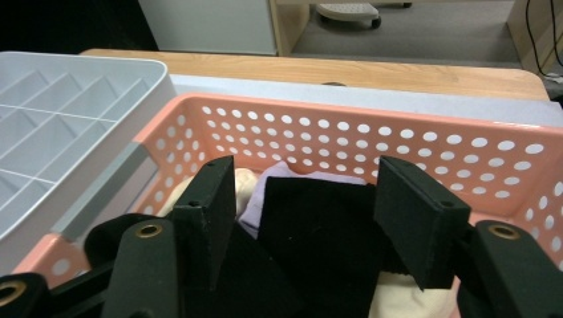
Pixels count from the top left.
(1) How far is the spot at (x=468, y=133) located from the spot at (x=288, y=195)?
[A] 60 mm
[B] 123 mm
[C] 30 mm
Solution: [B] 123 mm
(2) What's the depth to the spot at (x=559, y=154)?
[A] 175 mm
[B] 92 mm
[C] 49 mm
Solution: [A] 175 mm
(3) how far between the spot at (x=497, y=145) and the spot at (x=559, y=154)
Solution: 33 mm.
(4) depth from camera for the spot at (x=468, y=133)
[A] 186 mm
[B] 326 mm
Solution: [A] 186 mm
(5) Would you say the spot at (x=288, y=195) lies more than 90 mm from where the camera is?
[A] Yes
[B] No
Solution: [A] Yes
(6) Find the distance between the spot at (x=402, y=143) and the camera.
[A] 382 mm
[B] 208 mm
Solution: [B] 208 mm
